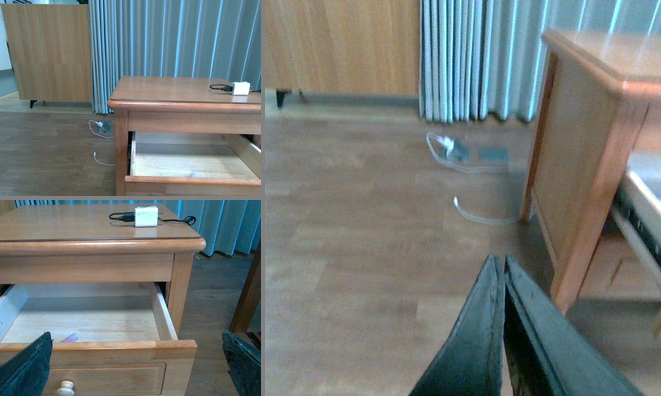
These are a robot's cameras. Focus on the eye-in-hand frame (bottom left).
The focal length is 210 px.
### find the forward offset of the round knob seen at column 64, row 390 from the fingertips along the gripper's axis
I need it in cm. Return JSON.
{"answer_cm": 10.8}

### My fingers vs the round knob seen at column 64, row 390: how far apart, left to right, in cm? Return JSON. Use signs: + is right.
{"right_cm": -8.2}

